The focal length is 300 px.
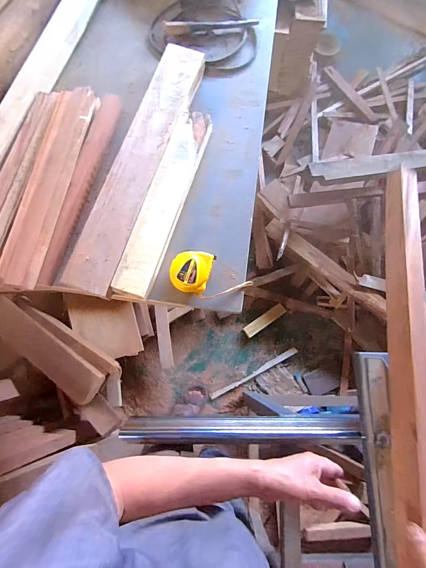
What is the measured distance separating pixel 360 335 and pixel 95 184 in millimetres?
1296

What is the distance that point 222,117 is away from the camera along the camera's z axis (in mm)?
726

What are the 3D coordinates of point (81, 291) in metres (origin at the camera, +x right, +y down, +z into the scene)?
(-0.249, 0.015, 0.575)

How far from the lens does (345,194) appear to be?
1342mm

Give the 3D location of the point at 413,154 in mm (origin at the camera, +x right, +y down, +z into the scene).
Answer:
(911, -588, 1375)

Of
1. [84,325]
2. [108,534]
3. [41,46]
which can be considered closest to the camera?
[108,534]

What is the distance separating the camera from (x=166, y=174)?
2.060 ft

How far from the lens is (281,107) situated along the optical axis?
170.4cm

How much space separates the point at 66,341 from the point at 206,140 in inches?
32.27

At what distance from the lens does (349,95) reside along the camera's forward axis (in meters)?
1.839

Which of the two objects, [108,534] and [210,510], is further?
[210,510]

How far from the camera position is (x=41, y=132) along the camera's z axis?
646 millimetres

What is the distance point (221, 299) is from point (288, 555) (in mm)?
589

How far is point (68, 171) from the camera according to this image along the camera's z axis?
2.016 ft

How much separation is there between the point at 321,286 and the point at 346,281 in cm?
12.1

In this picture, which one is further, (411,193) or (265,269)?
(265,269)

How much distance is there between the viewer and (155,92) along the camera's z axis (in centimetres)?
68.3

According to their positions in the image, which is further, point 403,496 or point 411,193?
point 411,193

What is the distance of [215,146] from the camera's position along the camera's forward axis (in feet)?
2.311

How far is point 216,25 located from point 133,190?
0.538m

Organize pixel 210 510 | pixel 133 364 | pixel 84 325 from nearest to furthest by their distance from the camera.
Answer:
1. pixel 210 510
2. pixel 84 325
3. pixel 133 364

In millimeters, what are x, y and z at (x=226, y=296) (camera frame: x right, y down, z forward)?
(28, 27, 620)

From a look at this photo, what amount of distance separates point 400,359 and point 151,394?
1.099 metres
